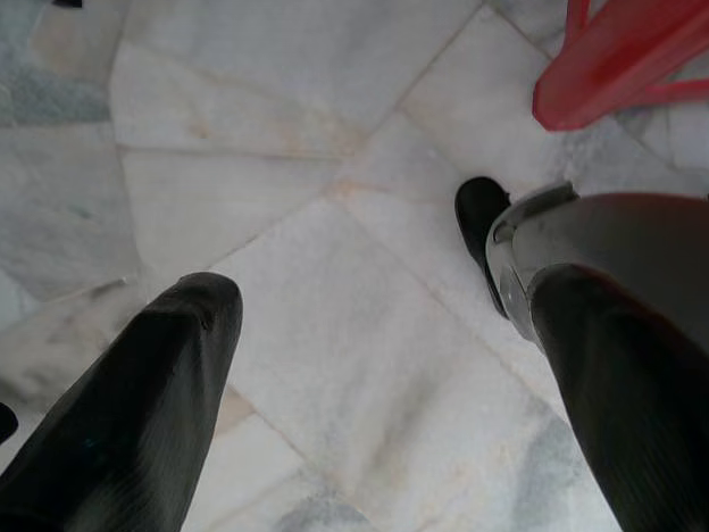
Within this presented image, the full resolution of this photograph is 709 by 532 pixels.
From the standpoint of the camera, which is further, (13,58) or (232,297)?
(13,58)

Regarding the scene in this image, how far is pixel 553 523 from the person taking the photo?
2.159 feet

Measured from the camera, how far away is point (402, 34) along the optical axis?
60.1 centimetres

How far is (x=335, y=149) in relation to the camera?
2.083ft

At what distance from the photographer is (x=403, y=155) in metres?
0.622

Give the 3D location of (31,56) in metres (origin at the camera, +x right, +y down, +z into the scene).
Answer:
(-0.483, -0.314, 0.692)

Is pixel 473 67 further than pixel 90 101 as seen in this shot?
No

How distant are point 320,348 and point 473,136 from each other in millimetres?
361

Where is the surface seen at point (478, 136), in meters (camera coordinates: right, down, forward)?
(0.163, -0.169, 0.604)

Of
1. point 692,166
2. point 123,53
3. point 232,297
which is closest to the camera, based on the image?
point 232,297

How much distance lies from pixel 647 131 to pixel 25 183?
0.898 m

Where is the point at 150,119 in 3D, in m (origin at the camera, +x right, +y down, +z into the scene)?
(-0.297, -0.213, 0.673)

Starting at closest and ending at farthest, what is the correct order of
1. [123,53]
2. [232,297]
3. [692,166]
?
[232,297]
[692,166]
[123,53]

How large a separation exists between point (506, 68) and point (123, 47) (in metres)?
0.536

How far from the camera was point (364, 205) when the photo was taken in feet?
2.096

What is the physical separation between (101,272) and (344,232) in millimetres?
393

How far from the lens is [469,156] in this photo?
0.609 m

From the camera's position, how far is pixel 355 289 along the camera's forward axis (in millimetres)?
655

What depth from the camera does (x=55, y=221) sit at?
0.726m

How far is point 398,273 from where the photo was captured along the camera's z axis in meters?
0.643

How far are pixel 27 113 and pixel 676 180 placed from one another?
3.034 ft

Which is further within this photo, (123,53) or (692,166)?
(123,53)

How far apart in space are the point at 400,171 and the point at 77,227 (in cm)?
50.6
